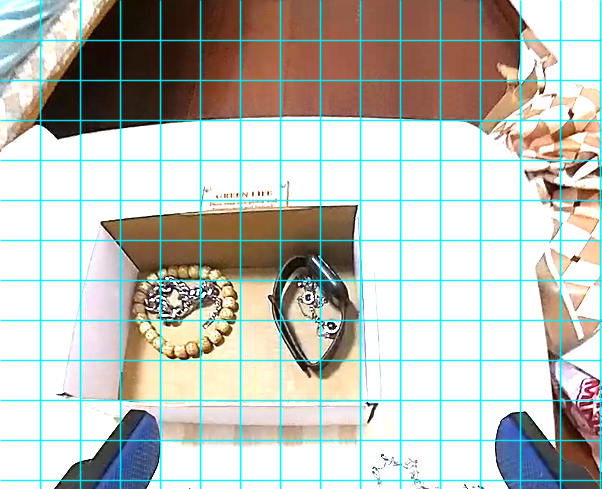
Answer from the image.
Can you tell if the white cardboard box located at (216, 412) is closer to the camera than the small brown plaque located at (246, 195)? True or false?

True.

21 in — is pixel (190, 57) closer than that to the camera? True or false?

False.

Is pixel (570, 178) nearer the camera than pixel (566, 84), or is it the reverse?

pixel (570, 178)

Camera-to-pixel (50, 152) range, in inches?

17

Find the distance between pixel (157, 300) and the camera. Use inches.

12

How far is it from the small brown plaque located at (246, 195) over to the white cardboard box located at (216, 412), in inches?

8

